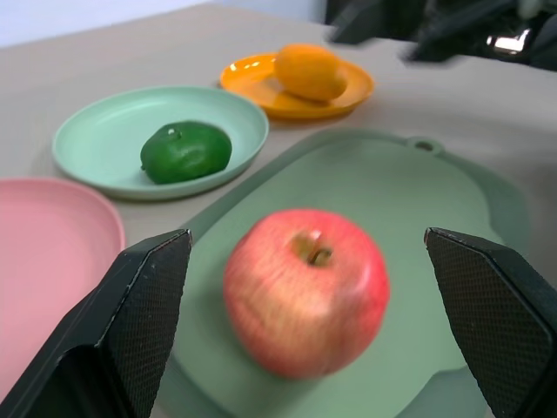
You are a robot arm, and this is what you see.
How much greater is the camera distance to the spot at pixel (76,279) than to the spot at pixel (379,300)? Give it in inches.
It's 2.6 in deeper.

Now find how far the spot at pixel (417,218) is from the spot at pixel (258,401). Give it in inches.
~6.9 in

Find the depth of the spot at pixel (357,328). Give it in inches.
Depth: 5.5 in.

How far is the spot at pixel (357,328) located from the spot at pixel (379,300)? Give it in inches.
They're about 0.6 in apart.

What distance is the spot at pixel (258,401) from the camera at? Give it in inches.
Close to 6.3 in.

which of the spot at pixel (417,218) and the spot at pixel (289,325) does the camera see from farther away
The more distant is the spot at pixel (417,218).

